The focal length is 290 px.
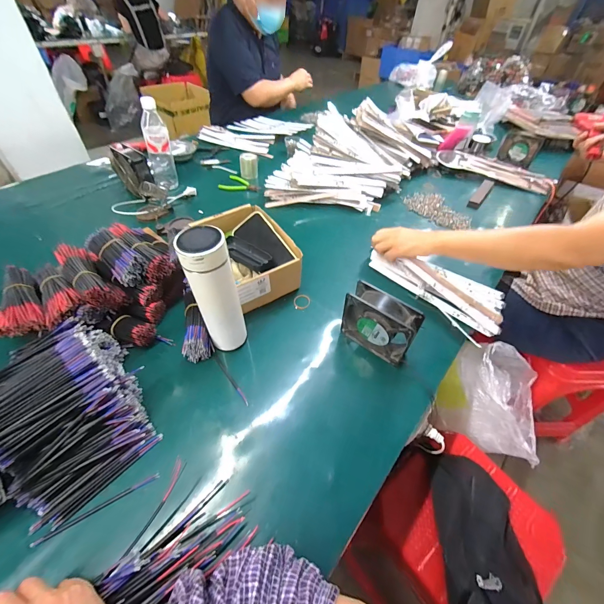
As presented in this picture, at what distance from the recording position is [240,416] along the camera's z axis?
0.44 metres

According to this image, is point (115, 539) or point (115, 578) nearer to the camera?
point (115, 578)

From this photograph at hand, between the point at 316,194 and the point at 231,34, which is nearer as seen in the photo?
the point at 316,194

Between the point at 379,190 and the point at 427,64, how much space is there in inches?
61.74

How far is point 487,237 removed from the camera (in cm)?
55.5

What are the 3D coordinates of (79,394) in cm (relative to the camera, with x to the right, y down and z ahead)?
(-29.5, 12.2, 38.7)

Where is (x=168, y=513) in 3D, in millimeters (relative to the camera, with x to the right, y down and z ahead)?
(-166, 264, 364)

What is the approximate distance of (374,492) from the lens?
0.39 m

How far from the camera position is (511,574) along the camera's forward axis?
0.47 m

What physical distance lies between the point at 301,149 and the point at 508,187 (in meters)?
0.70

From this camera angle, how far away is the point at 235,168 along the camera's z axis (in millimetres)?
1008

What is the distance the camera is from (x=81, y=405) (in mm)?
389

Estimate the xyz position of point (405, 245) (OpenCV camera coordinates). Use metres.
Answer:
(0.220, -0.120, 0.618)

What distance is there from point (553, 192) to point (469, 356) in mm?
705

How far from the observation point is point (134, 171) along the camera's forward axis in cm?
74.0

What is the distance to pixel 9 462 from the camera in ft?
1.15

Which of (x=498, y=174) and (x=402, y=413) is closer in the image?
(x=402, y=413)

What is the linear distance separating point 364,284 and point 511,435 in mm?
553

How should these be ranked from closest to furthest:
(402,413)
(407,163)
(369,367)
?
1. (402,413)
2. (369,367)
3. (407,163)

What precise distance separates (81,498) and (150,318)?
0.897 feet

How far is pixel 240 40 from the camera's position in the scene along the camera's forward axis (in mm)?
1179

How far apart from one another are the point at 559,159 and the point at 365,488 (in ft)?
4.85

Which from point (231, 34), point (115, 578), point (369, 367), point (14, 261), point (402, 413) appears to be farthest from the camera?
point (231, 34)
